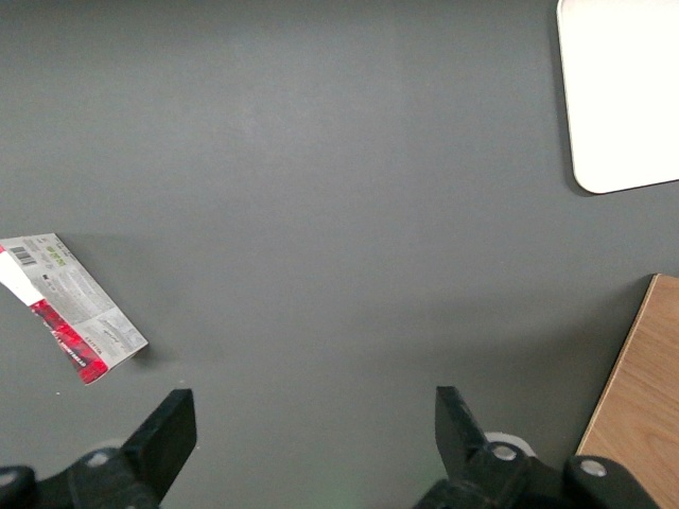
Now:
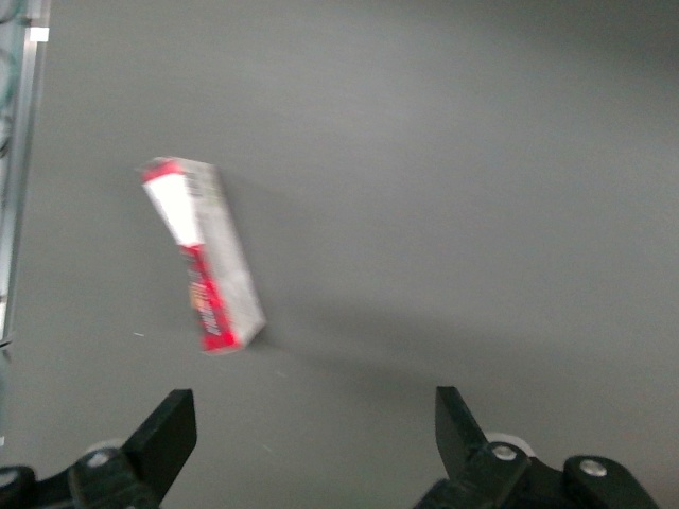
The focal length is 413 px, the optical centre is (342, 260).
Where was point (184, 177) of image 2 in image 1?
[9, 253]
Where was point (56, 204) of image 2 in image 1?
out of view
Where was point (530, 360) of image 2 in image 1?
[369, 288]
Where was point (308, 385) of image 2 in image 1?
[206, 381]
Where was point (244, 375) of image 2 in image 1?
[153, 393]
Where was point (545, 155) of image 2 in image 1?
[301, 118]
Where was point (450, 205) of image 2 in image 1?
[247, 189]
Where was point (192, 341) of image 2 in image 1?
[101, 382]
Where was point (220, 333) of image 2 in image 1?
[90, 364]
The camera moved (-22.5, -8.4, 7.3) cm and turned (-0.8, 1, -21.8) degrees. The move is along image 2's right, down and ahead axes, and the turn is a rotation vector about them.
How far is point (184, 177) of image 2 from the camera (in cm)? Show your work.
In image 1: (9, 253)
Lens distortion: small
Corrected for the turn = (9, 253) rotated by (0.8, -1, 21.8) degrees = (24, 121)
Disparity in x = 24 − 184 = -160 px
Pixels from centre = 24 − 342 = -318 px
Depth = (focal length × move right − pixels from centre × move ahead) ÷ disparity = (413 × (-22.5) − (-318) × 7.3) ÷ (-160) = (-9292.5 − (-2321.4)) ÷ (-160) = -6971.1 ÷ (-160) = 43.6 cm
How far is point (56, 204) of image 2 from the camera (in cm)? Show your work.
In image 1: out of view, so can't triangulate
Depth ≈ 54.6 cm
